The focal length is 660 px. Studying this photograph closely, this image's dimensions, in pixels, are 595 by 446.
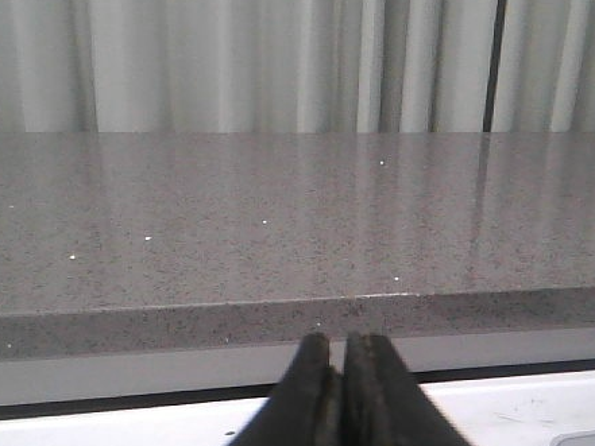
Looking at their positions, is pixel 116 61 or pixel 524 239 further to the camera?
pixel 116 61

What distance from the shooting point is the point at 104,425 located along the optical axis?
1.826 ft

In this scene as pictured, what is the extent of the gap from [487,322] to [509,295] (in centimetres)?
3.2

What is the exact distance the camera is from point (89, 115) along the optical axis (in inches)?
44.56

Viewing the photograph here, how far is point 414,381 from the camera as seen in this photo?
9.9 centimetres

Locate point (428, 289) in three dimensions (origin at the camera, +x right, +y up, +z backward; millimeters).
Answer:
(115, -58, -576)

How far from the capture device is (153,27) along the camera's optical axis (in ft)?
3.489

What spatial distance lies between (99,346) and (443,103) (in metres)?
0.815

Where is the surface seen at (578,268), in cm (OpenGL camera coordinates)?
(26.8, -4.4, -61.5)

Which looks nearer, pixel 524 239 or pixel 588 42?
pixel 524 239

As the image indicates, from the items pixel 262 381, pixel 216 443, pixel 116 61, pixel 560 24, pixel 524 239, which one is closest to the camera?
pixel 216 443

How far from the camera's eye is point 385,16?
1.109 meters

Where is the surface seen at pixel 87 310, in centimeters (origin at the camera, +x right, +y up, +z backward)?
(-16.7, -7.0, -54.4)

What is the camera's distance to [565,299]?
58.5 centimetres

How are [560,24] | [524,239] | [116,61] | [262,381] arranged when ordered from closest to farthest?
[262,381]
[524,239]
[116,61]
[560,24]

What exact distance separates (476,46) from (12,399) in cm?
90.2

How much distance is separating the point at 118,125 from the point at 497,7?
0.669m

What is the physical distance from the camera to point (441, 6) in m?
1.121

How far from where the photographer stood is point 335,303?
0.561 meters

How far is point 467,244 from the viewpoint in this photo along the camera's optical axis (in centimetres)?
67.1

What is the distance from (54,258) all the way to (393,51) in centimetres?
71.4

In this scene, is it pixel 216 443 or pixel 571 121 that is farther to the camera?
pixel 571 121

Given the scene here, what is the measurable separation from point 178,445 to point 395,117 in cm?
79.5
